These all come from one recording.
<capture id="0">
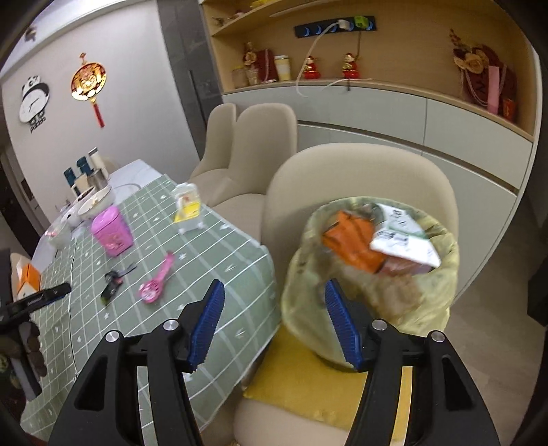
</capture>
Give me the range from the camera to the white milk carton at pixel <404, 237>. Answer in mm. 198 millimeters
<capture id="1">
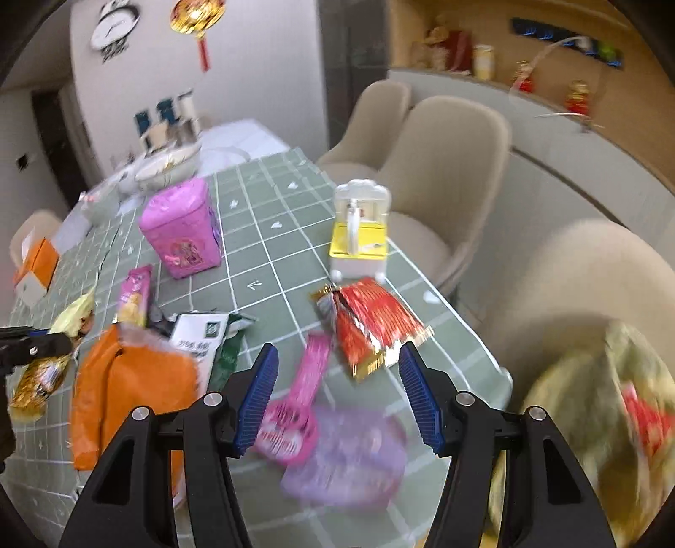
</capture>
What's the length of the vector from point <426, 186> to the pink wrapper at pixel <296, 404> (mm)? 818 millimeters
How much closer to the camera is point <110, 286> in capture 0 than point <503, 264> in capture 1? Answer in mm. 536 millimeters
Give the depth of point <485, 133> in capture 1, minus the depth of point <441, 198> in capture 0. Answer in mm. 251 millimeters
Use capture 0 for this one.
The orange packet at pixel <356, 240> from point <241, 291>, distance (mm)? 173 millimeters
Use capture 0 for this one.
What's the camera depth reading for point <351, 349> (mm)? 68 millimeters
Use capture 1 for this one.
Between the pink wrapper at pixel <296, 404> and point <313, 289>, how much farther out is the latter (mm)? 92 millimeters
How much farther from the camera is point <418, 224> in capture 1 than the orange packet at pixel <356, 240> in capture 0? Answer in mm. 629 millimeters
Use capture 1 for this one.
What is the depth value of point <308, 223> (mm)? 330 millimeters
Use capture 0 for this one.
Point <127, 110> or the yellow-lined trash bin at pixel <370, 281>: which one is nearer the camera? the yellow-lined trash bin at pixel <370, 281>
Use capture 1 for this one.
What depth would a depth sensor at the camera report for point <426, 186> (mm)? 795 millimeters
